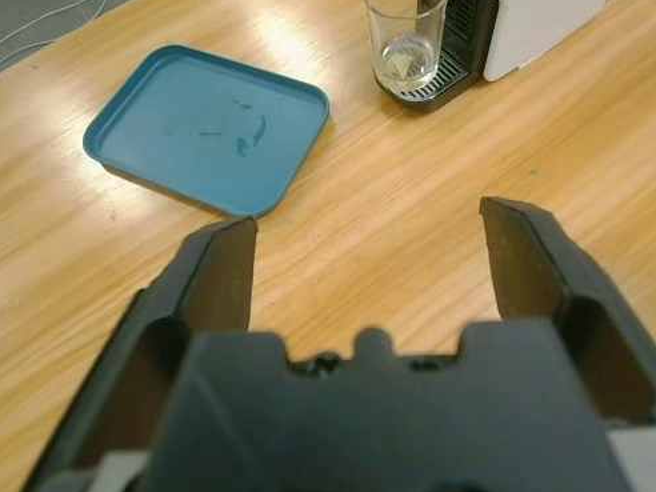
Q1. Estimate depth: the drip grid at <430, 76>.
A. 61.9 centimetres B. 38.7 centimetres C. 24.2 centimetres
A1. B.

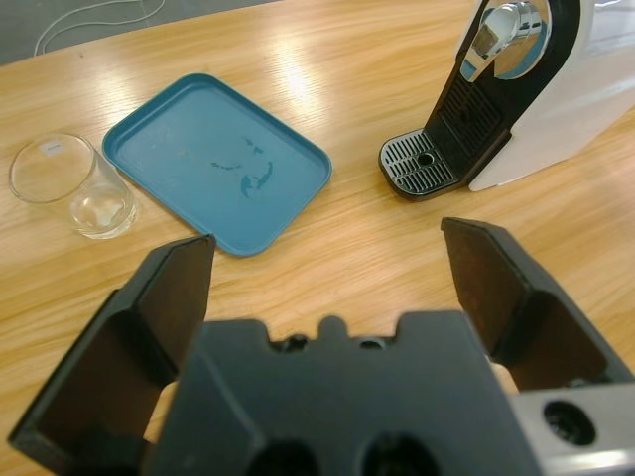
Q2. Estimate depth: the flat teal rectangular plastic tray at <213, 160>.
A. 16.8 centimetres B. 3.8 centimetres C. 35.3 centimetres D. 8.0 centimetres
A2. C.

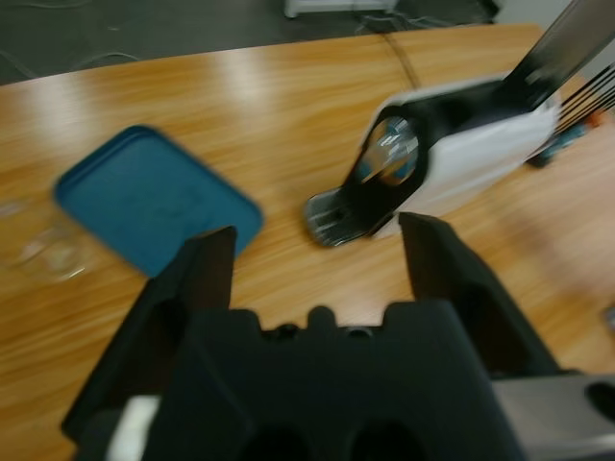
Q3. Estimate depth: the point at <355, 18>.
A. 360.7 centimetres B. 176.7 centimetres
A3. B.

